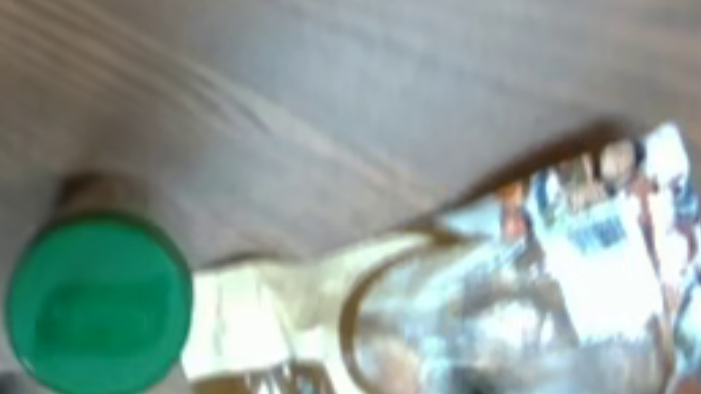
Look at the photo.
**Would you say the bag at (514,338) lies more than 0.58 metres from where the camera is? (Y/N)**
N

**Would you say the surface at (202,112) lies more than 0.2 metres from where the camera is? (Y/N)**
Y

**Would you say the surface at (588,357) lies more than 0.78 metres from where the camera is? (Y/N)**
N

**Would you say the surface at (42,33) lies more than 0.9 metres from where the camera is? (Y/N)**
N

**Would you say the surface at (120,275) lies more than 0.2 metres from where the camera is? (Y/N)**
Y

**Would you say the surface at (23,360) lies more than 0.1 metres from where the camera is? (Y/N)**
Y

